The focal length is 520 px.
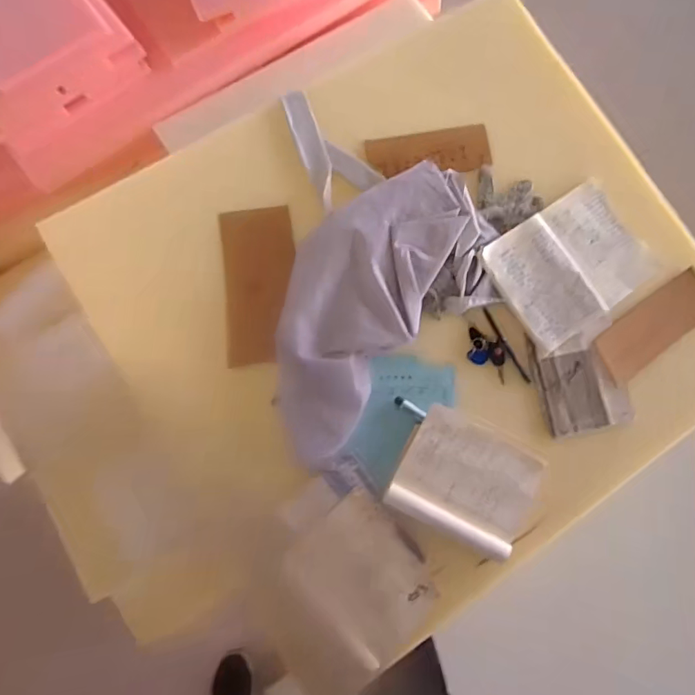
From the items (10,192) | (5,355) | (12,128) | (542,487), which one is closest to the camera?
(542,487)

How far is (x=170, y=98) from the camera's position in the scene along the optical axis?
1.142m

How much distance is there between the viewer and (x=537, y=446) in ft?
2.528

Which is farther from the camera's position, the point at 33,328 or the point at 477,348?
the point at 33,328

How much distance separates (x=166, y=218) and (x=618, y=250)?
74.1 cm

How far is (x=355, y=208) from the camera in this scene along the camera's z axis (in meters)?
0.791

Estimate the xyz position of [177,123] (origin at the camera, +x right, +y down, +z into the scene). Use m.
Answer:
(-0.366, -0.497, 1.180)

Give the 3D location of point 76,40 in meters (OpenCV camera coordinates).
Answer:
(-0.497, -0.579, 1.018)

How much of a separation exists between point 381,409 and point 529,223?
14.93 inches

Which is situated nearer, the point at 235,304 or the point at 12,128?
the point at 235,304

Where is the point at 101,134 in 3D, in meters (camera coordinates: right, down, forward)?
(-0.500, -0.446, 1.139)

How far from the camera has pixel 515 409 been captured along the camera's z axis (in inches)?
30.76

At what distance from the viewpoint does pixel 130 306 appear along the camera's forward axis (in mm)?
870

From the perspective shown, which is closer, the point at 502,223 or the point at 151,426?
the point at 502,223

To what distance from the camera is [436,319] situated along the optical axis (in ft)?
2.597

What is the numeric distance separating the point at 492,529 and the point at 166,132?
40.94 inches

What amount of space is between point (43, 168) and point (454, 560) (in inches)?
42.54

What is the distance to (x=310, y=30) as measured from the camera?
1138 mm

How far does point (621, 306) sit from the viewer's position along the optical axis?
77.4cm

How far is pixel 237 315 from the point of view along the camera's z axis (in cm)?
82.9

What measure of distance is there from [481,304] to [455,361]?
3.86 inches

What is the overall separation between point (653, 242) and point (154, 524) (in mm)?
931

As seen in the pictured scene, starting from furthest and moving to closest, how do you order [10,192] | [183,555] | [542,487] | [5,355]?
1. [10,192]
2. [5,355]
3. [183,555]
4. [542,487]
